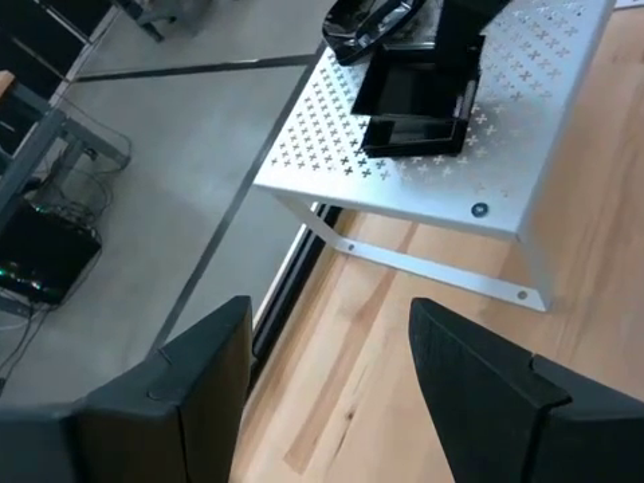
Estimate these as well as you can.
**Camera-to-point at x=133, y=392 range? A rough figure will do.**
about 6 cm

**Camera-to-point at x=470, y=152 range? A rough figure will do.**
about 27 cm

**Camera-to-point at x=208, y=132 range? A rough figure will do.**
about 249 cm

